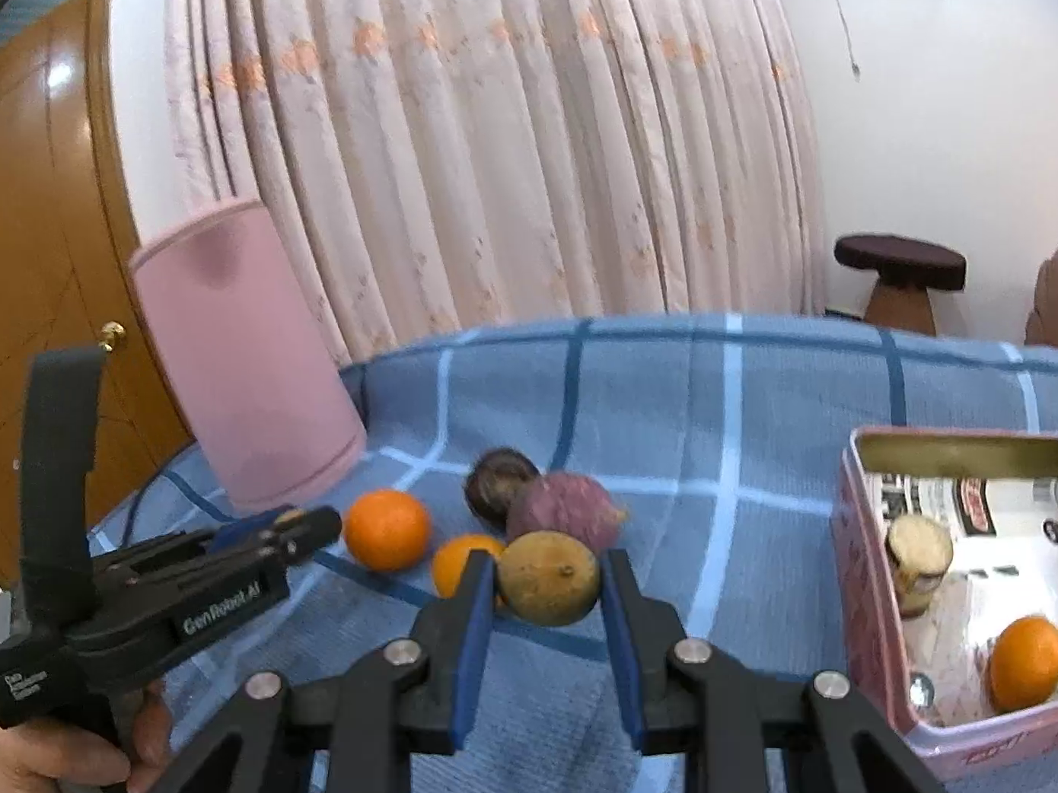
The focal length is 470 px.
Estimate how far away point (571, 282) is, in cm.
122.5
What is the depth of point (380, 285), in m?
0.928
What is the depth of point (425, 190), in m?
0.921
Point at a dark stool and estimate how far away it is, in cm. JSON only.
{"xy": [909, 268], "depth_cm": 126.8}
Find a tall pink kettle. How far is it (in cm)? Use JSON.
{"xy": [272, 415], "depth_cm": 29.1}
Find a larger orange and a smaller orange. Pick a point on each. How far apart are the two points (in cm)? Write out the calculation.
Larger orange: pixel (386, 532), depth ~ 22.2 cm
Smaller orange: pixel (449, 559), depth ~ 19.8 cm
Difference across the image ~ 3.8 cm
Depth difference = 22.2 - 19.8 = 2.4 cm
Straight-line distance = sqrt(difference across the image**2 + depth difference**2) = sqrt(3.8**2 + 2.4**2) = 4.5 cm
